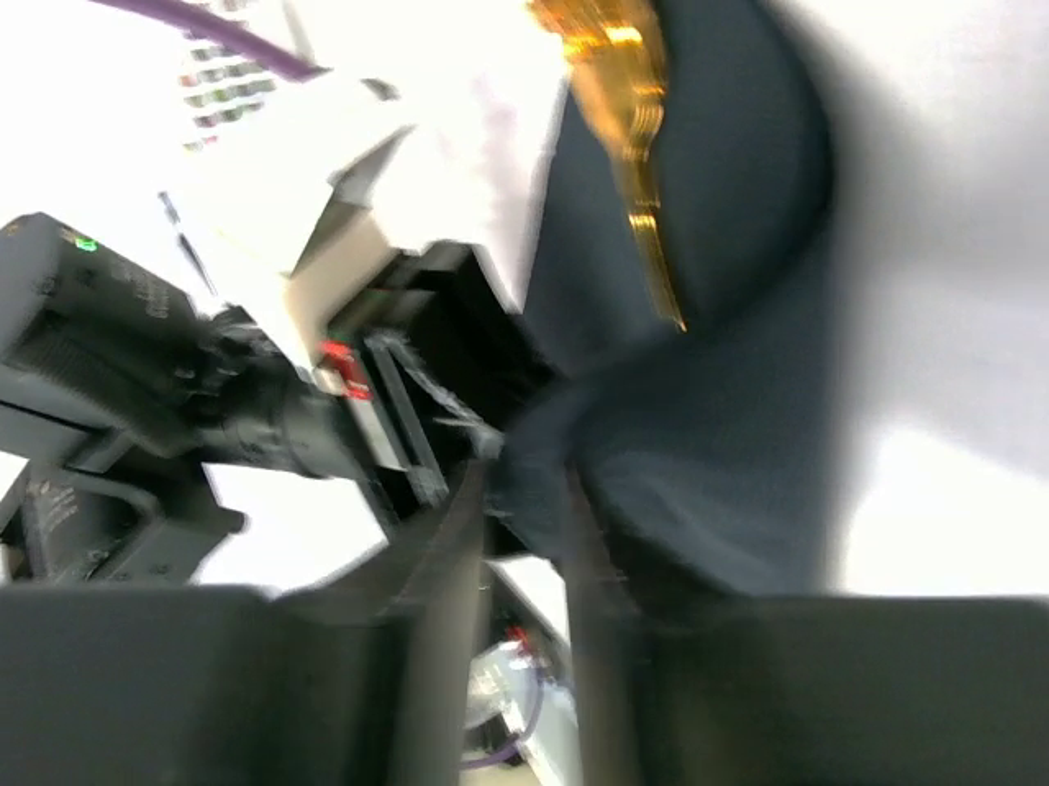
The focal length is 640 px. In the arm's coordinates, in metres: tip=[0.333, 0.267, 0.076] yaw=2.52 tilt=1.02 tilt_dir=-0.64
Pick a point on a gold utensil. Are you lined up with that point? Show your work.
Gold utensil: at (610, 36)
Where the gripper would land if lowered vertically: (651, 408)
Error right in the image ≈ -0.052 m
Error up in the image ≈ 0.069 m
Image right, in the arm's axes = (cos(yaw), sin(yaw)) = (cos(2.52), sin(2.52)) = (-0.813, 0.582)
Image up, in the arm's axes = (-sin(yaw), cos(yaw)) = (-0.582, -0.813)
Move = error right × image right + error up × image up = -0.052 × (-0.813, 0.582) + 0.069 × (-0.582, -0.813) = (0.002, -0.086) m
New position = tip + move = (0.333, 0.267) + (0.002, -0.086) = (0.335, 0.181) m
Length of the move = √(0.002² + (-0.086)²) = 0.086 m
Lined up (within 0.02 m)? 0.086 ≥ 0.02, so no
